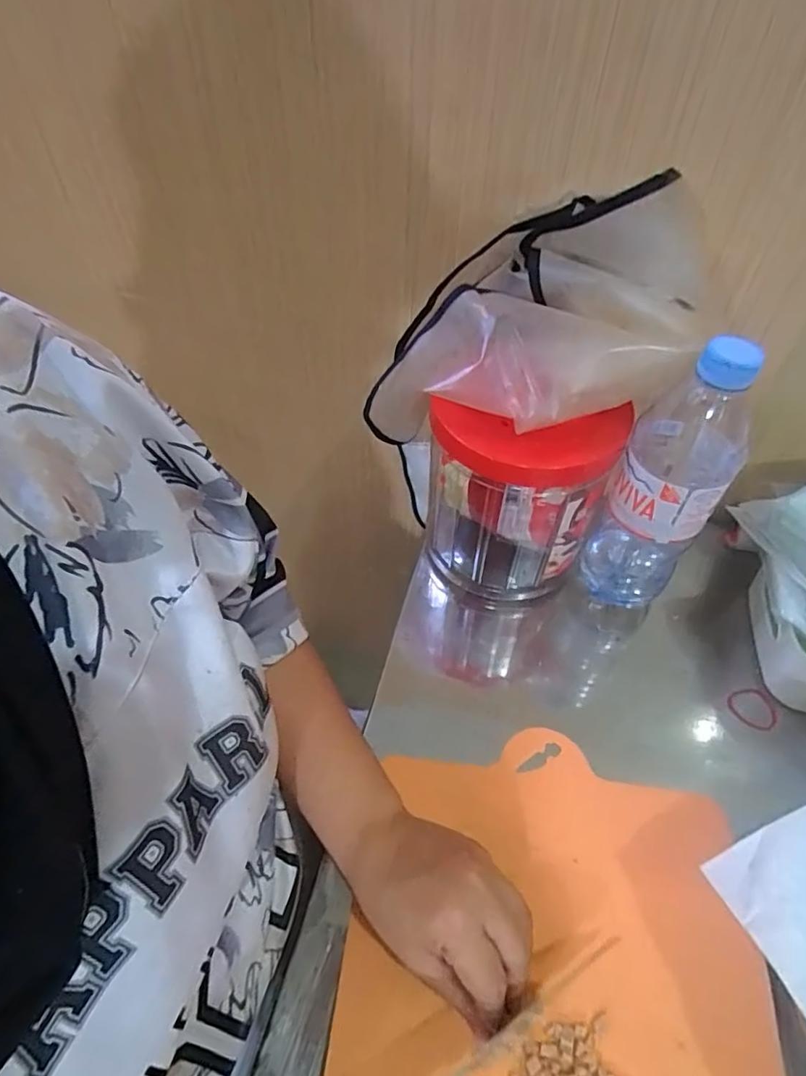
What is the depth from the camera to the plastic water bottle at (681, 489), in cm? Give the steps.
Edge pixels: (756, 343), (590, 598)
True size parallel to the image plane ≈ 22.1 cm
Size in pixels = √((756 - 590)² + (598 - 343)²) = 304 px
Focal length ≈ 550 px
Distance = focal length · true size / size in pixels = 550 · 22.1 / 304 = 40.0 cm
